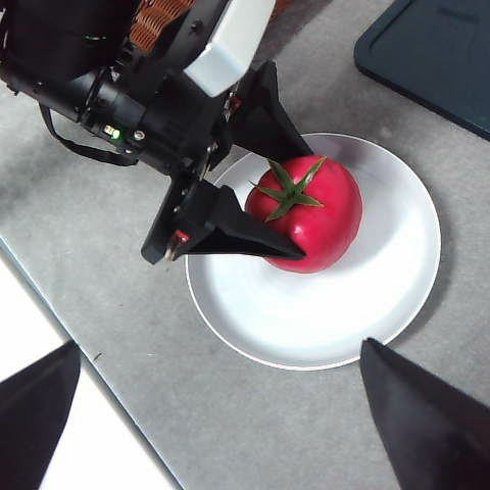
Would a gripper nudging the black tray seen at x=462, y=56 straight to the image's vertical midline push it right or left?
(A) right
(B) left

(B)

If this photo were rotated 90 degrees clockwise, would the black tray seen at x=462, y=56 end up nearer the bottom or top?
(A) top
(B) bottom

(B)

